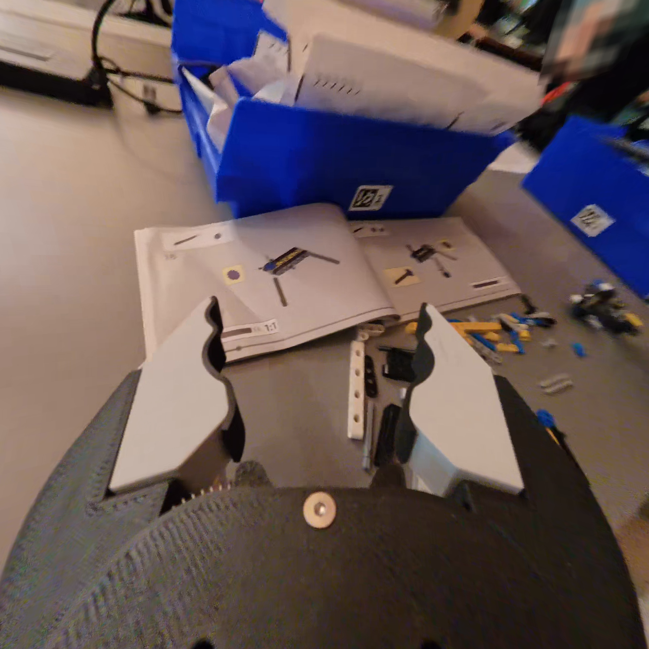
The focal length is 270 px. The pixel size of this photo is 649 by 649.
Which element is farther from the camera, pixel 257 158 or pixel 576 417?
pixel 576 417

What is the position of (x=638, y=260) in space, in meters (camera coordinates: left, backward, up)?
(-0.443, -0.385, 0.090)

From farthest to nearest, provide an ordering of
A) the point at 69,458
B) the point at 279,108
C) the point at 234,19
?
the point at 234,19 → the point at 279,108 → the point at 69,458

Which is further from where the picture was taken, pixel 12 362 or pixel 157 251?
pixel 157 251

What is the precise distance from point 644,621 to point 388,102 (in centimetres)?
25.8

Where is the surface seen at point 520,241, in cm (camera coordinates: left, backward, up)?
(-27.6, -38.4, 11.7)

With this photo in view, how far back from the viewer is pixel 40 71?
0.815 feet

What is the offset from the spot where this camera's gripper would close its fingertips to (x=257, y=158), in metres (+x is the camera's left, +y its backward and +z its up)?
(0.048, -0.041, 0.104)

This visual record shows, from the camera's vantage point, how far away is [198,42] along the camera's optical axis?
0.27m

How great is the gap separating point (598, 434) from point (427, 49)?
0.34 meters

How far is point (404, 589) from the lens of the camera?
0.135ft

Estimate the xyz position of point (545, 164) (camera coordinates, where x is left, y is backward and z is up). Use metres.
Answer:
(-0.368, -0.452, 0.266)

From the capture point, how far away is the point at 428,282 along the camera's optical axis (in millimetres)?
275

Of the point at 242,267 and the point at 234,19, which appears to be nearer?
the point at 242,267

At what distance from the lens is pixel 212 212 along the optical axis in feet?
0.81

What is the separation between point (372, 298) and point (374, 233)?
110mm

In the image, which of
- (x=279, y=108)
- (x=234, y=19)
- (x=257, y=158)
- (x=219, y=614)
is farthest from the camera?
(x=234, y=19)

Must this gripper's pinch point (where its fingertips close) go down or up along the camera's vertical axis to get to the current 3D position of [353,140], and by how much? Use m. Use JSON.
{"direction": "up", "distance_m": 0.127}

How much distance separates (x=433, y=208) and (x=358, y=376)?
0.829ft

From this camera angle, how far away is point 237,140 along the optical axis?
0.581 feet

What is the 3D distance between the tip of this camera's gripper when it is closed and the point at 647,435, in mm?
342

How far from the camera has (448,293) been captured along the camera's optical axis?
0.902 ft

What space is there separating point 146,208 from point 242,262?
0.10 metres

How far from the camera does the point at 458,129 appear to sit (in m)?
0.24

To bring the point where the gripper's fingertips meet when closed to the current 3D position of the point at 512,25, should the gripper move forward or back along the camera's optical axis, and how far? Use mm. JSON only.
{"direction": "forward", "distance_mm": 1824}

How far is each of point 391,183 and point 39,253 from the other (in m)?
0.29

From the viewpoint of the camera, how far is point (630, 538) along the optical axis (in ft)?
0.67
